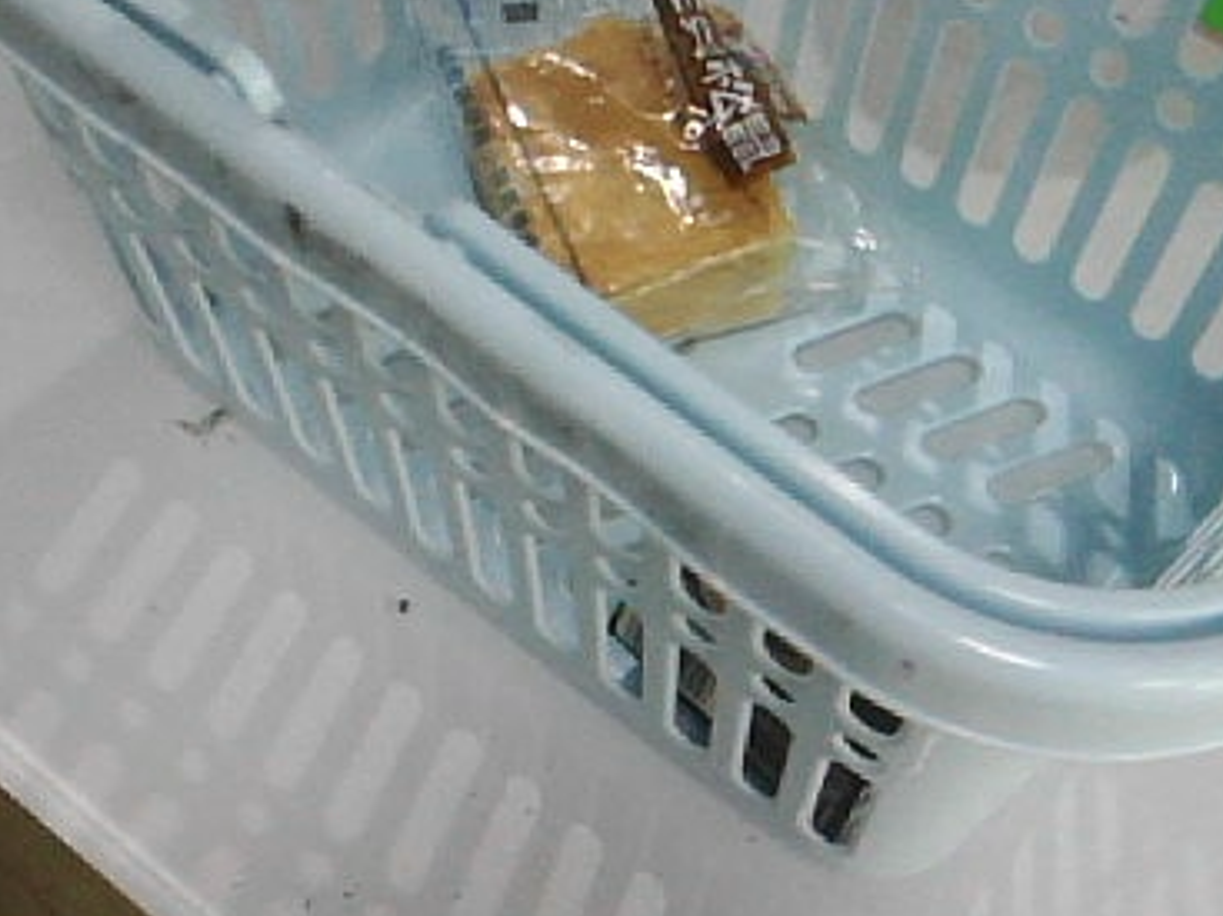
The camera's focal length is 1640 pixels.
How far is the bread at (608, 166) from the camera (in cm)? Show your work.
True span ≈ 8.5 cm
Endpoints: (523, 57), (732, 324)
Span in the image = √((732 − 523)² + (324 − 57)²) = 339 px
Depth = focal length × true span / span in the image = 1640 × 8.5 / 339 = 41.1 cm
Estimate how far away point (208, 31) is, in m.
0.25
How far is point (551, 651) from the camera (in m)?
0.39
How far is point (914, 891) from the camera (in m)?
0.39
